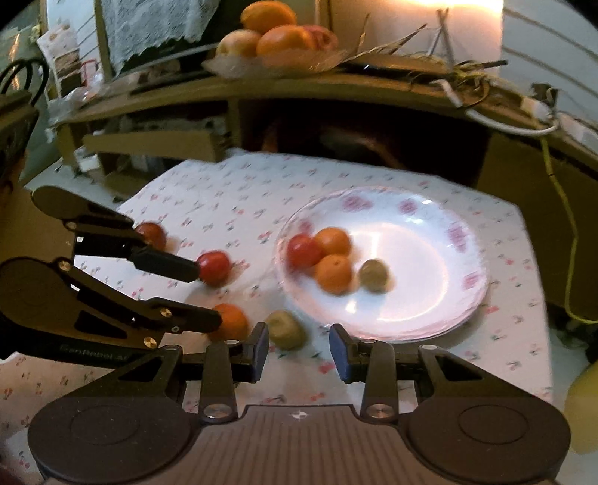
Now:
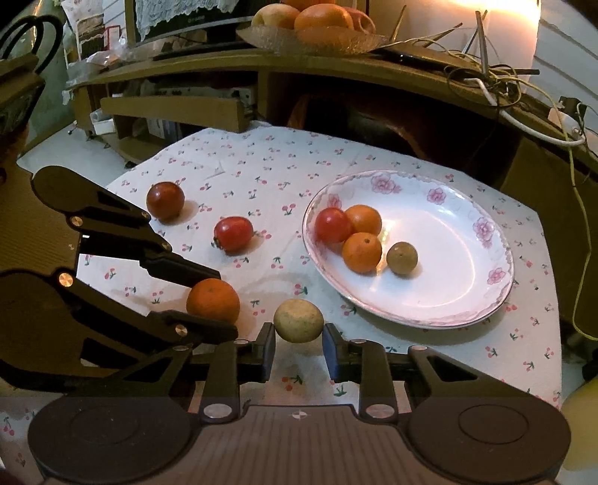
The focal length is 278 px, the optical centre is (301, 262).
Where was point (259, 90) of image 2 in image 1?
[231, 118]
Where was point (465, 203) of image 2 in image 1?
[437, 211]
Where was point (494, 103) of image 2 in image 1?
[459, 104]
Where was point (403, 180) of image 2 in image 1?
[373, 195]
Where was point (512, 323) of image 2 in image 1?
[493, 325]
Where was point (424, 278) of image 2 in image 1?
[397, 292]
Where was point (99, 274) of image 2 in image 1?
hidden
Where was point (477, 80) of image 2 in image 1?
[441, 82]
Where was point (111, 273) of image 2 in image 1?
hidden
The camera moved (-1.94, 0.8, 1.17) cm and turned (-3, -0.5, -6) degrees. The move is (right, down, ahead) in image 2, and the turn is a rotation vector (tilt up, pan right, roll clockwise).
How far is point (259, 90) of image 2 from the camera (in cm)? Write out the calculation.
Same point in image 1: (231, 118)
Lens distortion: too large to triangulate
Depth by eye ≈ 39.6 cm
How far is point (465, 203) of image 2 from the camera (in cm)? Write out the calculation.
Same point in image 1: (437, 211)
Lens distortion: too large to triangulate
Depth by eye ≈ 23.4 cm
